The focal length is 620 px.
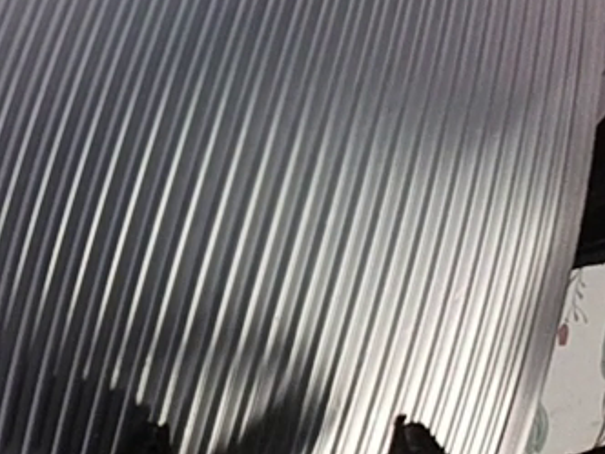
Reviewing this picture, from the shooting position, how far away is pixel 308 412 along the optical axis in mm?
108

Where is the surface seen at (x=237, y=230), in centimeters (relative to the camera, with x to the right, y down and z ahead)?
(-1.1, 0.1, 10.2)

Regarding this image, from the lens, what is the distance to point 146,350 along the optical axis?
0.322 ft

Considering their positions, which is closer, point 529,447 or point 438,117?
point 438,117

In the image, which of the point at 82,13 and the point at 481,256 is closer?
the point at 82,13

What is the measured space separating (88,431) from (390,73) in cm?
8.2

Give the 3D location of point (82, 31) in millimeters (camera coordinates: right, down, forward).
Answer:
(-35, -31, 92)

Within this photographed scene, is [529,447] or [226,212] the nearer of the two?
[226,212]

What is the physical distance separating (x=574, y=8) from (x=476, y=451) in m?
0.100

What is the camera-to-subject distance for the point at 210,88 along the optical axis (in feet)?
0.326

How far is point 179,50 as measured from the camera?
0.097m

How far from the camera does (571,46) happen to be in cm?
12.7

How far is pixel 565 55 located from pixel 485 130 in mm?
30

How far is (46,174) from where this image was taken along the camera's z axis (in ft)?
0.298

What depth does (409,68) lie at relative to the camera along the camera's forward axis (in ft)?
0.369

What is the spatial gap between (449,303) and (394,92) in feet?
0.136

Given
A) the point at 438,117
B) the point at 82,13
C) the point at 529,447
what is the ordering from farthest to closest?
the point at 529,447 > the point at 438,117 > the point at 82,13

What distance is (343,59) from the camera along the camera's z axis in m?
0.108

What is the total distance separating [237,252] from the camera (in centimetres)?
10.2

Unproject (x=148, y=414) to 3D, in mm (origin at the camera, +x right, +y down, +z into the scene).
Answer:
(-25, 32, 98)

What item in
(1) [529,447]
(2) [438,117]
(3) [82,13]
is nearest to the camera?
(3) [82,13]

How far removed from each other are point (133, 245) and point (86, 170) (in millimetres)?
14

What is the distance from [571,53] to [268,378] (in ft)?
0.310
